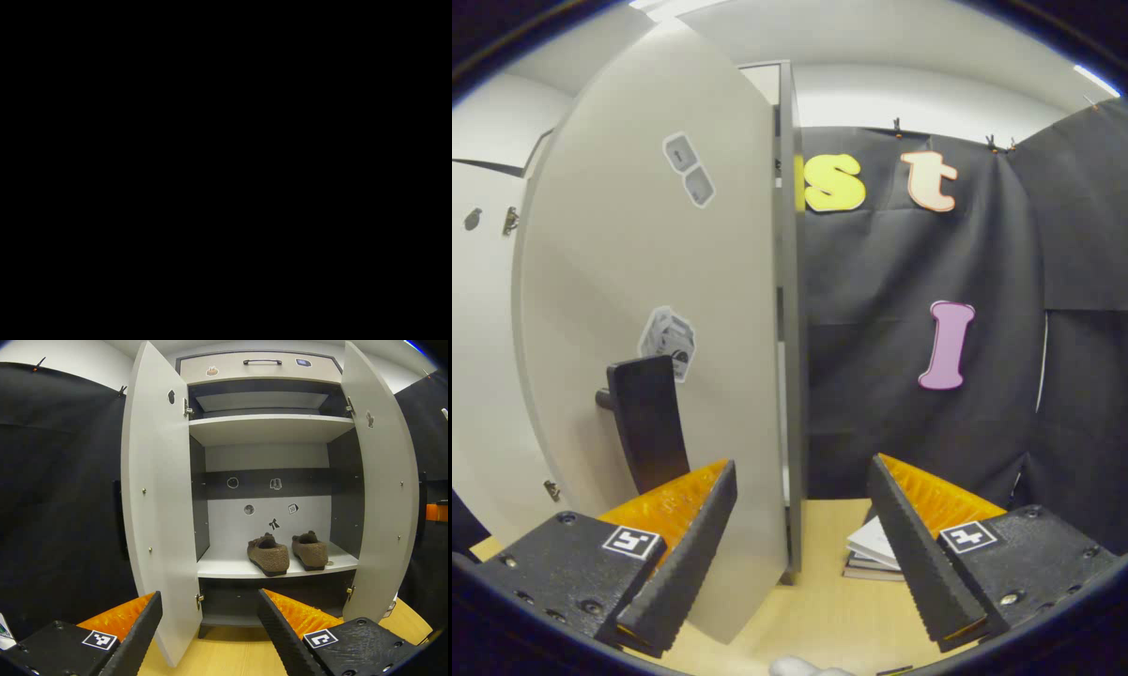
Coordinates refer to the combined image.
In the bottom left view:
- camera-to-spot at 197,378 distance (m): 0.44
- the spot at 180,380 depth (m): 0.40
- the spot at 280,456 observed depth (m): 0.71
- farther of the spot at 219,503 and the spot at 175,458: spot at 219,503
